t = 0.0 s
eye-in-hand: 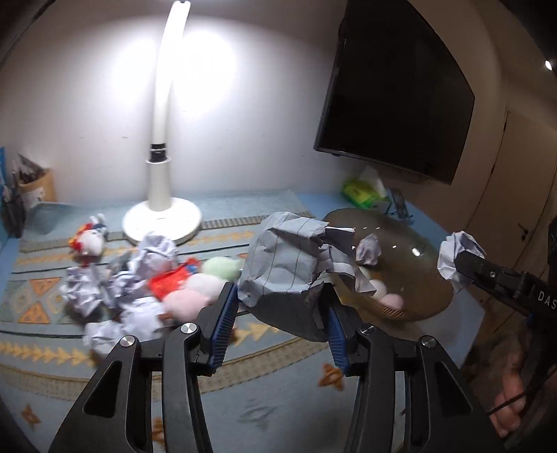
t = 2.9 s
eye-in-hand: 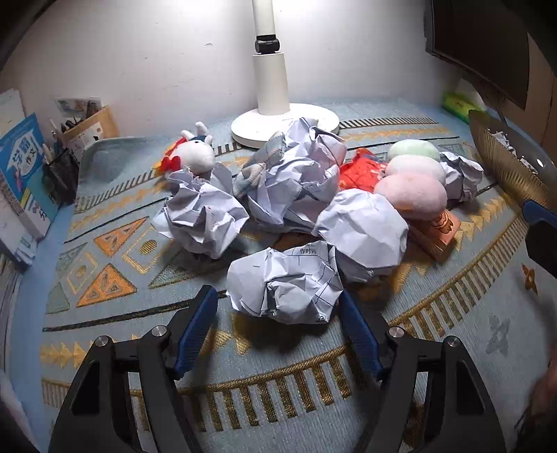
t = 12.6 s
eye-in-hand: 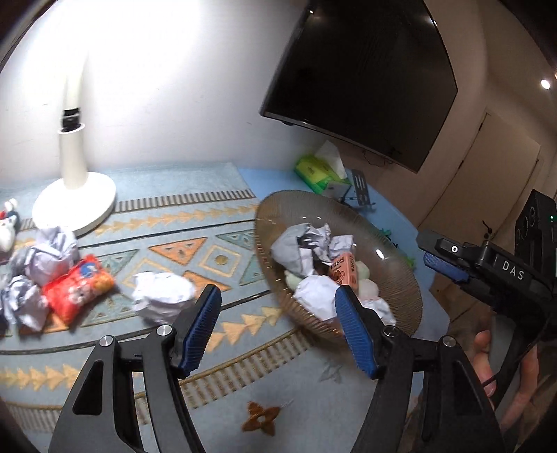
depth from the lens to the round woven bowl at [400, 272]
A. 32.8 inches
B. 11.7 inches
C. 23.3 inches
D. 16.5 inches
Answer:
B
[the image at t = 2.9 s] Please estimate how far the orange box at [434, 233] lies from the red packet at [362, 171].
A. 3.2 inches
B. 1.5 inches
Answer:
A
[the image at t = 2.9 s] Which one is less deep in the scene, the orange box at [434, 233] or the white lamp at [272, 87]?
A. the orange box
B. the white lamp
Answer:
A
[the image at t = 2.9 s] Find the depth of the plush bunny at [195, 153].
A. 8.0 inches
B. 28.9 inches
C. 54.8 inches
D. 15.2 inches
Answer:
A
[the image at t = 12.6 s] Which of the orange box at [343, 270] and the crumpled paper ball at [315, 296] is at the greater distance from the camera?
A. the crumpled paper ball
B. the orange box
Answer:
B
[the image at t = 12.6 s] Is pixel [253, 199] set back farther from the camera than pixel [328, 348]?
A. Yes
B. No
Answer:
A
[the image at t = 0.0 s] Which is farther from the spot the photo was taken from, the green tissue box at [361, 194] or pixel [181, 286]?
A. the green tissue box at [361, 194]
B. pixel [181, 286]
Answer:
A
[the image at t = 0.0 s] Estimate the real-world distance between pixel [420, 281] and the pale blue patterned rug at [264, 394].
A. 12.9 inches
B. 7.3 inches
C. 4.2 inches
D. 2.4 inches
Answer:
A
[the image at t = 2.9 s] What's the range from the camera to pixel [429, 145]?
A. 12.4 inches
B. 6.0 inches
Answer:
B
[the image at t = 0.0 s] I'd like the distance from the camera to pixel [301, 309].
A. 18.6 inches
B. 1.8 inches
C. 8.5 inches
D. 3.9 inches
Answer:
D
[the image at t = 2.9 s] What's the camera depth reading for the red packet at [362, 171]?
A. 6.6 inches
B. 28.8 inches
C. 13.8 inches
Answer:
A
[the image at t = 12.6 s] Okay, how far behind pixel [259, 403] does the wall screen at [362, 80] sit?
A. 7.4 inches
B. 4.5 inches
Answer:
A
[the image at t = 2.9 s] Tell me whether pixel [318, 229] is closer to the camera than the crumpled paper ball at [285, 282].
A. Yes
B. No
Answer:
B
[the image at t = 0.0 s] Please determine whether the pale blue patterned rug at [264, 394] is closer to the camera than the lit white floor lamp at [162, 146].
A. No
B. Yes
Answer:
B
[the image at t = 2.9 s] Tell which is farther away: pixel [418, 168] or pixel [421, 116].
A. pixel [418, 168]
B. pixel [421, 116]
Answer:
B
